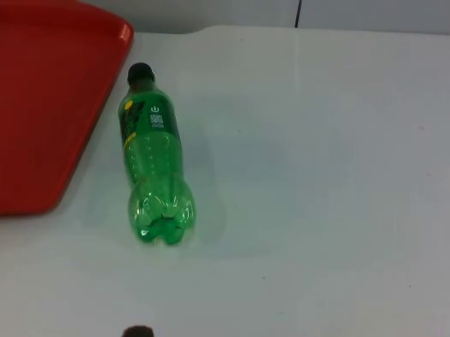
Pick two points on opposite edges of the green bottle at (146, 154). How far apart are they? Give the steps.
Physical size ≈ 5.6 cm
Edge pixels: (124, 156), (181, 151)
Size in the image = √((181 - 124)² + (156 - 151)²) = 57 px
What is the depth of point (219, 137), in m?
0.583
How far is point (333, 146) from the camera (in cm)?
57.2
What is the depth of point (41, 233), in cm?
49.8
